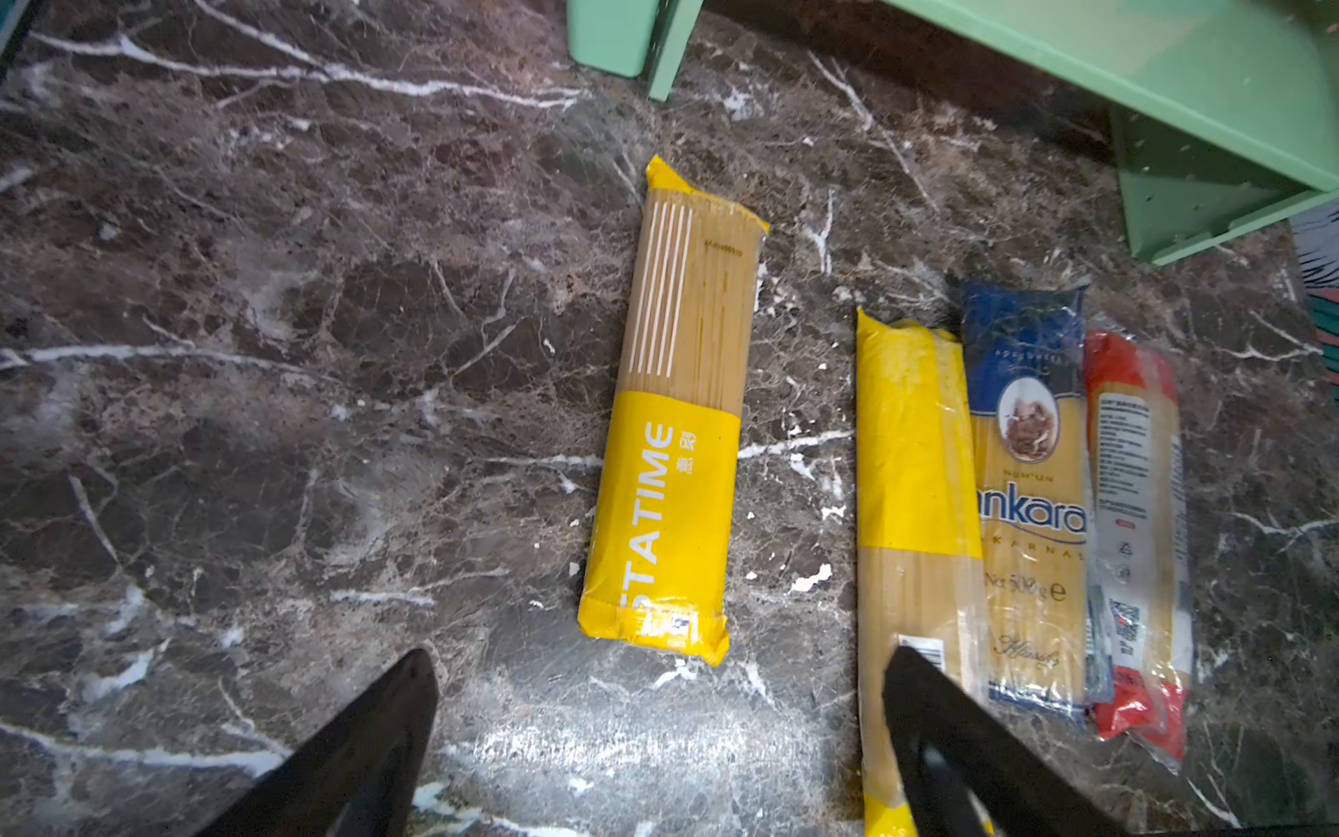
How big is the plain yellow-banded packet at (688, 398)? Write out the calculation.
True size ≈ 25.5 cm
Endpoints: (650, 646), (720, 198)
Size in pixels = sqrt((720 - 650)^2 + (646 - 198)^2) = 453 px
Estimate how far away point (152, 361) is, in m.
0.232
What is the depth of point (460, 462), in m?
0.260
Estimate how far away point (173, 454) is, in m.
0.227
